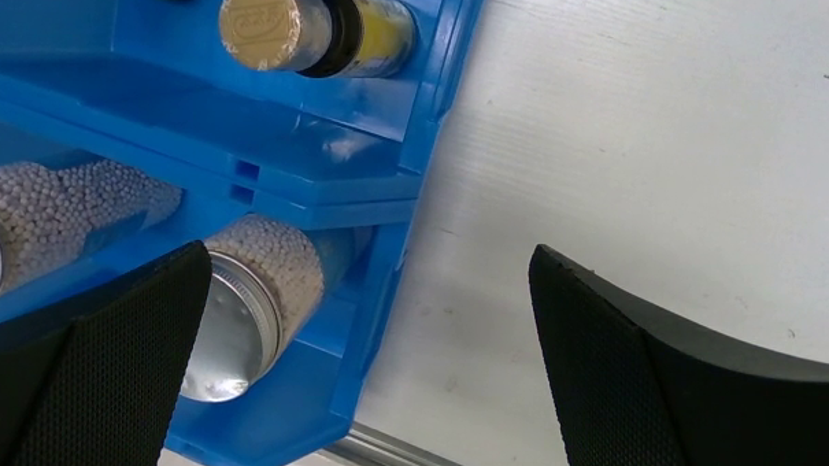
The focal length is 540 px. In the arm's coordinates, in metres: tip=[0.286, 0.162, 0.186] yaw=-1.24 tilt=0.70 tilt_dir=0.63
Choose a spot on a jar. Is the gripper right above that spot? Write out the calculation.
Jar: at (26, 218)
Spot straight below the gripper: (452, 162)
Error right in the picture ≈ -0.177 m
Error up in the picture ≈ -0.015 m
Picture right, in the arm's axes = (cos(yaw), sin(yaw)) = (cos(-1.24), sin(-1.24)) = (0.325, -0.946)
Picture up, in the arm's axes = (-sin(yaw), cos(yaw)) = (0.946, 0.325)
Move = error right × picture right + error up × picture up = -0.177 × (0.325, -0.946) + (-0.015) × (0.946, 0.325) = (-0.072, 0.163) m
New position = tip + move = (0.286, 0.162) + (-0.072, 0.163) = (0.214, 0.325) m
Distance to move = √((-0.072)² + 0.163²) = 0.178 m
Lined up (within 0.02 m)? 0.178 ≥ 0.02, so no
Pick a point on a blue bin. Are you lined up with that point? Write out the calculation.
Blue bin: at (121, 77)
Spot straight below the gripper: (452, 162)
Error right in the picture ≈ -0.177 m
Error up in the picture ≈ 0.047 m
Picture right, in the arm's axes = (cos(yaw), sin(yaw)) = (cos(-1.24), sin(-1.24)) = (0.325, -0.946)
Picture up, in the arm's axes = (-sin(yaw), cos(yaw)) = (0.946, 0.325)
Move = error right × picture right + error up × picture up = -0.177 × (0.325, -0.946) + 0.047 × (0.946, 0.325) = (-0.013, 0.183) m
New position = tip + move = (0.286, 0.162) + (-0.013, 0.183) = (0.273, 0.345) m
Distance to move = √((-0.013)² + 0.183²) = 0.183 m
Lined up (within 0.02 m)? 0.183 ≥ 0.02, so no
